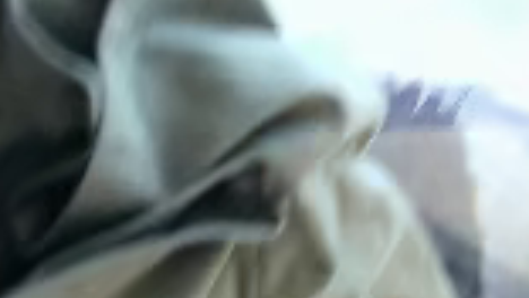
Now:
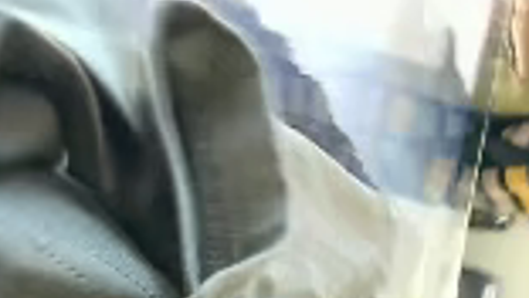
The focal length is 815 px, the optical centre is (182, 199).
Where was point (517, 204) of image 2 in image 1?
out of view
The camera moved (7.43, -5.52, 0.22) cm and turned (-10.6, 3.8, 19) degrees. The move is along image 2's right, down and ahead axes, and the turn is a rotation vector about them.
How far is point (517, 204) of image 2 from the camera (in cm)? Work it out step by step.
In image 1: out of view, so can't triangulate
Estimated depth ~ 113.8 cm
